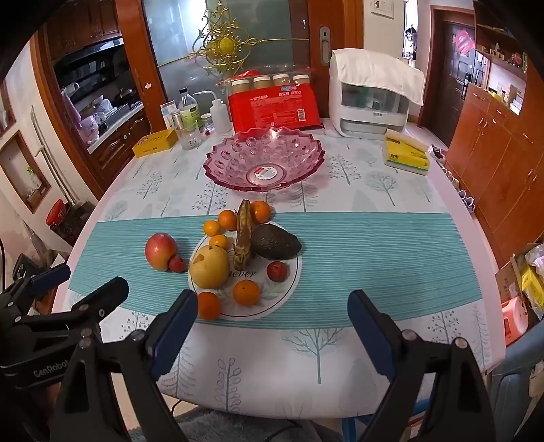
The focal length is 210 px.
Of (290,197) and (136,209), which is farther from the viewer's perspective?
(136,209)

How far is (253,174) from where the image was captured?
0.51m

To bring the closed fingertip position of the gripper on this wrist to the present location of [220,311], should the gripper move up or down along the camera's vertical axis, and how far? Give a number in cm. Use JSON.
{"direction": "down", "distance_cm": 7.8}

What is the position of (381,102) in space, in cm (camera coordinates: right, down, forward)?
(33.5, -40.3, 47.7)

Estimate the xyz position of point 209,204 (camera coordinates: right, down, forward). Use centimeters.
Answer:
(-14.4, -6.7, 45.6)

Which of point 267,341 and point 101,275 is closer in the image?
point 267,341

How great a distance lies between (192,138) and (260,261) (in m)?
0.51

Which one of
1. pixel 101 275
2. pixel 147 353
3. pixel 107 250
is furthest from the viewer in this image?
pixel 107 250

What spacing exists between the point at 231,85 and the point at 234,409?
78.0 cm

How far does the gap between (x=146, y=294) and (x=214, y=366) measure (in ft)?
0.63

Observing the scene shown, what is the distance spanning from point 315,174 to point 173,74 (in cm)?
71.7

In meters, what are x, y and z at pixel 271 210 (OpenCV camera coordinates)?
(-0.002, -0.049, 0.428)

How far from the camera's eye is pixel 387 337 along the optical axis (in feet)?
0.23

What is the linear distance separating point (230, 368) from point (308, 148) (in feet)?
1.61

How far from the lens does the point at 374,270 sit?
12.90 inches

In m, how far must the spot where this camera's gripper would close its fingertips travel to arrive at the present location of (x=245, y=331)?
0.20

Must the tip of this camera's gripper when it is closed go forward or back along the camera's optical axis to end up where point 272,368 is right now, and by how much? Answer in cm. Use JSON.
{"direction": "forward", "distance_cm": 12.2}

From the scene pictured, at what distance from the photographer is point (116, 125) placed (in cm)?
116.2

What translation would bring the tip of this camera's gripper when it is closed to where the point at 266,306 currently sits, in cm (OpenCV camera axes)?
(-1.0, 7.6, 18.1)

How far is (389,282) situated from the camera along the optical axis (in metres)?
0.31

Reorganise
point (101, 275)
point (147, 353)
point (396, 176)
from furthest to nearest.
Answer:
point (396, 176)
point (101, 275)
point (147, 353)

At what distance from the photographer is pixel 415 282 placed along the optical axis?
30.1 cm

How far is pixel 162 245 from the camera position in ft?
1.07

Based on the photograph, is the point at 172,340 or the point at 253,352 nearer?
the point at 172,340

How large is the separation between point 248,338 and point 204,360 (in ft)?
0.26

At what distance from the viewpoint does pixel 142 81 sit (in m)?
0.56

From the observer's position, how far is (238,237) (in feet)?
1.18
